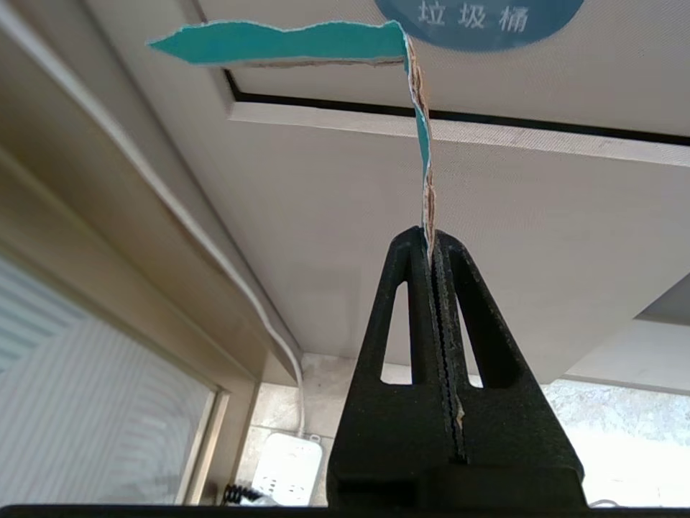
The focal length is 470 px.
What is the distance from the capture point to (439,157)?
0.295 m

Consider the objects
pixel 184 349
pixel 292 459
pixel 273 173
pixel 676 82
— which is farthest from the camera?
pixel 292 459

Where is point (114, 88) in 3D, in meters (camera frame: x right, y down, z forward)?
(-0.132, -0.098, 0.283)

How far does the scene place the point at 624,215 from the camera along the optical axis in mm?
311

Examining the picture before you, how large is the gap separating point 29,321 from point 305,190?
0.222m

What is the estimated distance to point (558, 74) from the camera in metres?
0.241

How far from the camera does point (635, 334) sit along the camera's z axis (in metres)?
0.708

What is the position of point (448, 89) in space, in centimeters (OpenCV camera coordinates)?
(5.9, -9.7, 26.5)

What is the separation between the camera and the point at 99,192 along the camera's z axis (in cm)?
33.3

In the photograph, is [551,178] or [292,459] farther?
[292,459]

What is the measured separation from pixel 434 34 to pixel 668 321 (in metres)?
0.704

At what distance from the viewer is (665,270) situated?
0.359 meters

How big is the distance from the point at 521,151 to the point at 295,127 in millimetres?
139

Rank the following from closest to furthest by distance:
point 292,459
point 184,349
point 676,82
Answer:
point 676,82
point 184,349
point 292,459

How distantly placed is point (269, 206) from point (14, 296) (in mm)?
185

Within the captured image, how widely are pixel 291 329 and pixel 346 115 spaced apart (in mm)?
428

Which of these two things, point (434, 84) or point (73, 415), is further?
point (73, 415)

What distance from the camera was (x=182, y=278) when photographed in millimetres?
441

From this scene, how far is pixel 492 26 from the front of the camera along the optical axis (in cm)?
22.3

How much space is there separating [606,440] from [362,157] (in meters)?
0.638

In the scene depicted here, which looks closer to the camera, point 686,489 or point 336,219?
point 336,219

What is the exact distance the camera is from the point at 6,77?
0.250m

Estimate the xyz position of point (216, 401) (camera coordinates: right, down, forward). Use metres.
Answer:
(-0.183, 0.205, 0.691)
